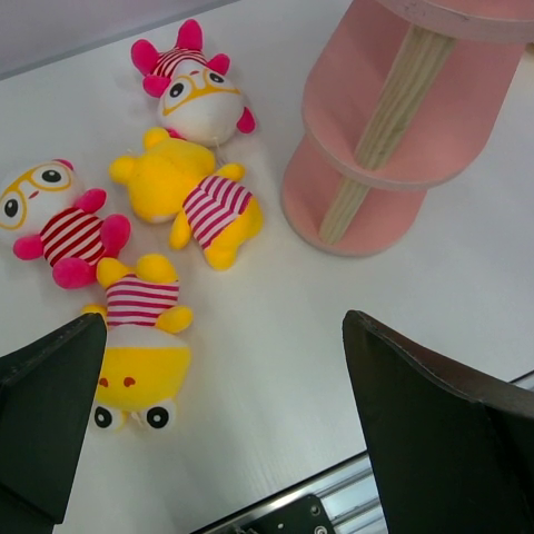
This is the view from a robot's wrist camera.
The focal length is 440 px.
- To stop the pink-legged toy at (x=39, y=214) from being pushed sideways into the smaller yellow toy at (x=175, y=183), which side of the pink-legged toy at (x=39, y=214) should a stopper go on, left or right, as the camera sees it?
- Right
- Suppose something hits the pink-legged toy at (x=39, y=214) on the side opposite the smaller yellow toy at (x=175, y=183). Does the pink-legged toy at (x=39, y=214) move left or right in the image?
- Right
